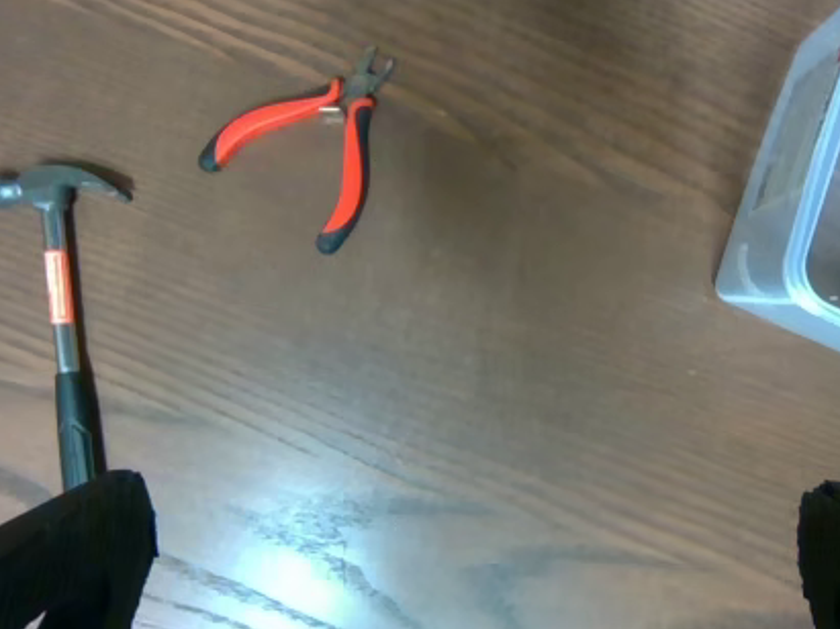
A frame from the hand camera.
Query: If a person has spotted the pliers seen at (344, 97), is looking rightward in the picture the right advice for finding the hammer seen at (45, 186)?
Result: no
Query: If the hammer seen at (45, 186) were turned to face the pliers seen at (344, 97), would it be facing to the right or left in the photo?
Result: right
